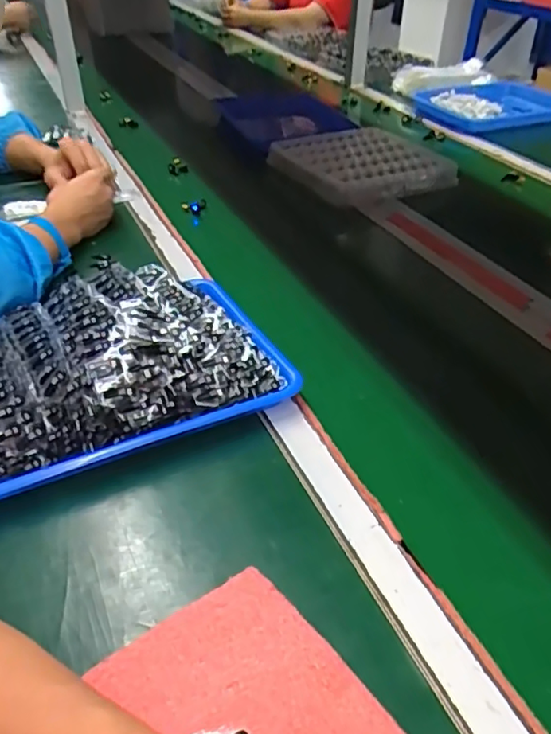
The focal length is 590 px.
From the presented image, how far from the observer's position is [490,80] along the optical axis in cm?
145.2

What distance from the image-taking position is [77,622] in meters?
0.399

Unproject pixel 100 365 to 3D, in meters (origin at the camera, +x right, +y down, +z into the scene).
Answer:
(-0.150, -0.001, 0.505)

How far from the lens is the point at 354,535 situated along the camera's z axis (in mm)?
465

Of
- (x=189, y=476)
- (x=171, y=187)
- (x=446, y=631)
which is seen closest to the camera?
(x=446, y=631)

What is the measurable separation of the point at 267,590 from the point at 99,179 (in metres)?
0.663

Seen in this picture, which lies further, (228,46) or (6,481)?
(228,46)

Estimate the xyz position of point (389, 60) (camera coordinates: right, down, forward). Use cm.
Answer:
(31.2, -83.6, 168.0)

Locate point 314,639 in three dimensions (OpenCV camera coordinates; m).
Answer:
(0.026, 0.183, 0.383)

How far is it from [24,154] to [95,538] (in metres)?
0.814

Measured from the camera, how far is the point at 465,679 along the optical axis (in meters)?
0.374

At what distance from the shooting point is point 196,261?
32.12 inches

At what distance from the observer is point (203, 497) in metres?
0.495

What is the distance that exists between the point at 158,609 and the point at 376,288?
5.956 feet

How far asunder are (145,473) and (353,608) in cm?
22.7

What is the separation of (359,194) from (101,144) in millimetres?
529

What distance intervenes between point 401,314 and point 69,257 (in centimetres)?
152.9

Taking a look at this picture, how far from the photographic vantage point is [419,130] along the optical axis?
1.328 metres

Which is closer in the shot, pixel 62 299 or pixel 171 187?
pixel 62 299

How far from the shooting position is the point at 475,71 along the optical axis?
1455 mm

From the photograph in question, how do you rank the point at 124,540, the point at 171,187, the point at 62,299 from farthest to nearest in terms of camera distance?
the point at 171,187, the point at 62,299, the point at 124,540

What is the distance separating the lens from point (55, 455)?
0.507 meters

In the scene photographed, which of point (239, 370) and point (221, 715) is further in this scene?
point (239, 370)
